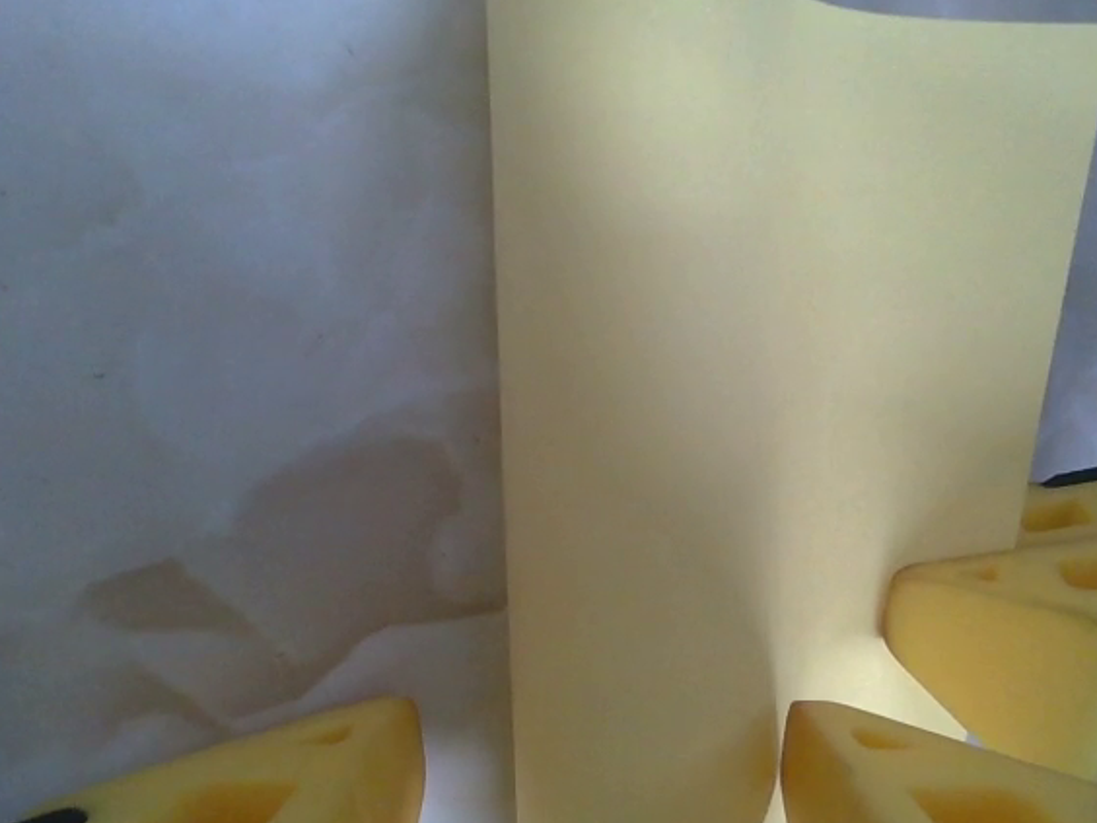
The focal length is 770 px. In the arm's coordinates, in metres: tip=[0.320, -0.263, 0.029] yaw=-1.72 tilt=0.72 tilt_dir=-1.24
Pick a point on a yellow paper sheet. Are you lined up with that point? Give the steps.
Yellow paper sheet: pixel (788, 213)
Spot straight below the gripper: (602, 737)
Gap right in the image: about 0.019 m
Gap up in the image: about 0.063 m
Image right, in the arm's axes = (cos(yaw), sin(yaw)) = (cos(-1.72), sin(-1.72)) = (-0.149, -0.989)
Image up, in the arm's axes = (-sin(yaw), cos(yaw)) = (0.989, -0.149)
Move = gap right * image right + gap up * image up = 0.019 * (-0.149, -0.989) + 0.063 * (0.989, -0.149) = (0.059, -0.028) m
Target = tip + move = (0.320, -0.263) + (0.059, -0.028) = (0.379, -0.291) m
Length of the move = sqrt(0.059^2 + (-0.028)^2) = 0.065 m
Lined up (within 0.02 m)? 0.065 >= 0.02, so no
